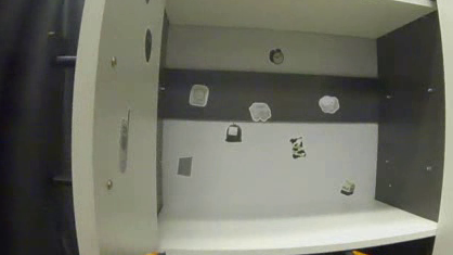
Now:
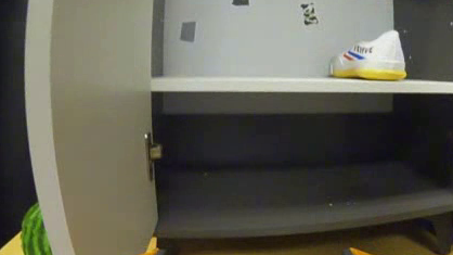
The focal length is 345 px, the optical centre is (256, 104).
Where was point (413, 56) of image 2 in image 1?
[392, 184]
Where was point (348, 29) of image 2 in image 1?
[334, 161]
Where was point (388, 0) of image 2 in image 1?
[374, 127]
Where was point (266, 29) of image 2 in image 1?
[257, 164]
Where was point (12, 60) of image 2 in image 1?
[15, 168]
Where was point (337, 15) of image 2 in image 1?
[324, 148]
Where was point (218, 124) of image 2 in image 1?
hidden
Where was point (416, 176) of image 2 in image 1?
out of view
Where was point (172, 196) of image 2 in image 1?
out of view
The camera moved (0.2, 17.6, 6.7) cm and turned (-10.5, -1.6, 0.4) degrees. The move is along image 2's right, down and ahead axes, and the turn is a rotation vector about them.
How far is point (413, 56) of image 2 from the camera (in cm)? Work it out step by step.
Same point in image 1: (392, 184)
Lens distortion: too large to triangulate
Depth by eye ≈ 64.5 cm
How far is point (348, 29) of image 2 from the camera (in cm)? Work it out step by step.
Same point in image 1: (334, 161)
Lens distortion: too large to triangulate
Depth by eye ≈ 72.5 cm
